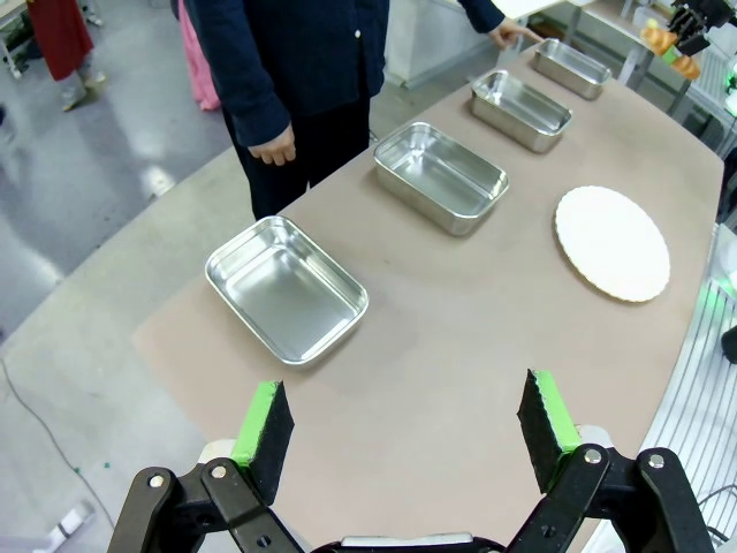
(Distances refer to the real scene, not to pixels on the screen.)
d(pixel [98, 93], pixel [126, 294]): 1.72 meters
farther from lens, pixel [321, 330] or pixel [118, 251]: pixel [118, 251]
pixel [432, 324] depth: 0.52 meters
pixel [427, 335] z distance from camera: 0.51 meters
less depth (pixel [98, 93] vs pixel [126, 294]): pixel [126, 294]
